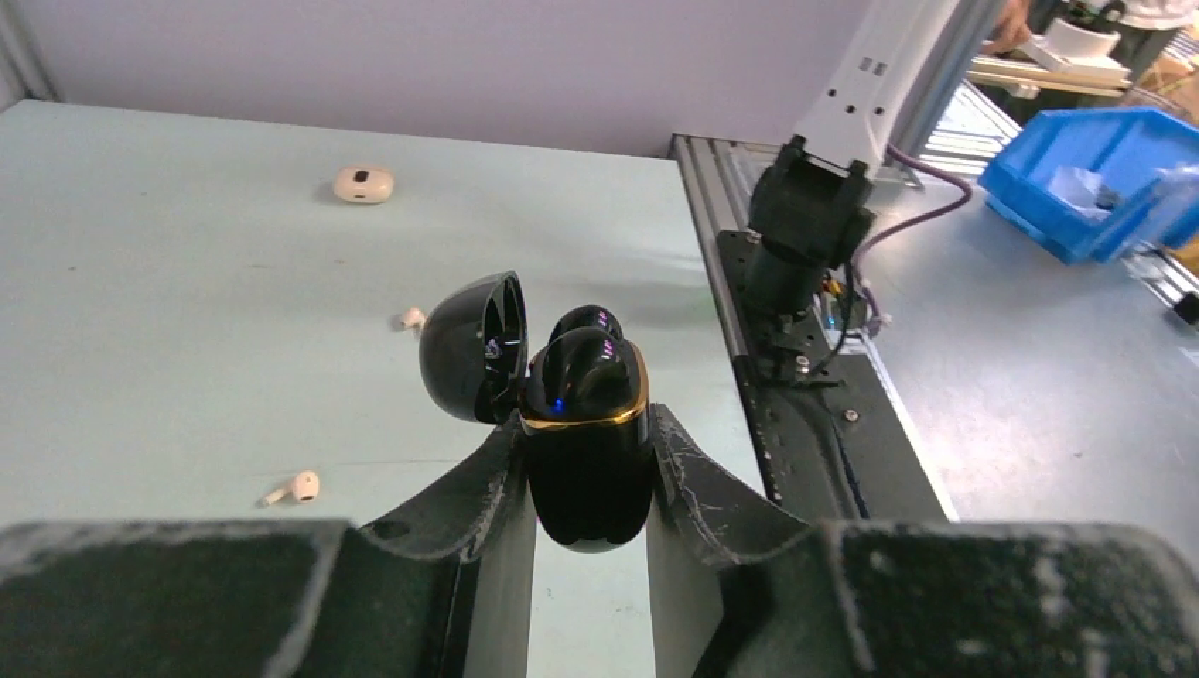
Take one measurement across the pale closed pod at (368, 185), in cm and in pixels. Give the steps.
Actual span ≈ 5.5 cm
Edges: (332, 185), (393, 185)
Span in the image = 393 − 332 = 61 px
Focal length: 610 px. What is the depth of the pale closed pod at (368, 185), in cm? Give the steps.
Depth = focal length × actual span / span in the image = 610 × 5.5 / 61 = 55.0 cm
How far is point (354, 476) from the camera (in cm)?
37.9
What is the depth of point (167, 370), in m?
0.416
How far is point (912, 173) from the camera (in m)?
0.788
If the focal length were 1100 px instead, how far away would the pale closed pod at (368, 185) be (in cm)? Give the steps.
Depth = focal length × actual span / span in the image = 1100 × 5.5 / 61 = 99.2 cm
